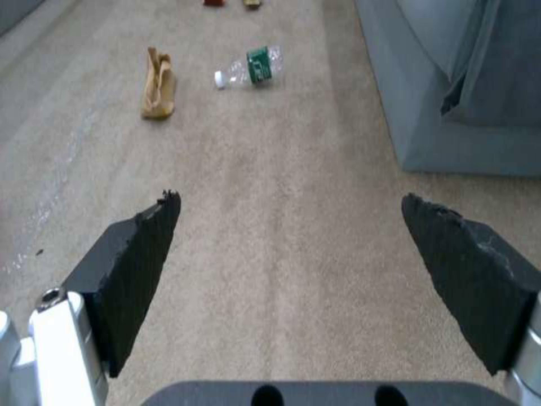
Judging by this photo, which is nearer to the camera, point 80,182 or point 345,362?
point 345,362

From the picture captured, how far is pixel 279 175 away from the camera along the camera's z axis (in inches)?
22.01

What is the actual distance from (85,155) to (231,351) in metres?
0.491

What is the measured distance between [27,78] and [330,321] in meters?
0.981

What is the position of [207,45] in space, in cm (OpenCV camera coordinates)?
(-20.4, -37.4, 86.0)

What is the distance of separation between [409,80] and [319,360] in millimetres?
396

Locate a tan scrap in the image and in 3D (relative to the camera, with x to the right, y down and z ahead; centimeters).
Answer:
(159, 84), at (-28.4, -22.7, 68.8)

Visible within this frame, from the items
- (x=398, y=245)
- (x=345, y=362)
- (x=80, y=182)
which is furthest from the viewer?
(x=80, y=182)

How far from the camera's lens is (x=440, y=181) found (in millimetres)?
532

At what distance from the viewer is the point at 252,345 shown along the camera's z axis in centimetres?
38.9

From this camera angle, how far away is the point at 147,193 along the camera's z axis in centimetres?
54.7

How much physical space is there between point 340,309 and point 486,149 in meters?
0.345

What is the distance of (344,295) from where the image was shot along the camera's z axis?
0.423 metres

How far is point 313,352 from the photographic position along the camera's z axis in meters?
0.382

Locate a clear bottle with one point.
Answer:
(251, 67)

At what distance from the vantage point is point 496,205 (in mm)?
496

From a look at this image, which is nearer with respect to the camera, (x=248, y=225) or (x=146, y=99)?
(x=248, y=225)

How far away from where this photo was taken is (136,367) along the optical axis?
1.243 feet

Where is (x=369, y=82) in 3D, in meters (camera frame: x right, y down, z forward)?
(0.257, -0.239, 0.716)
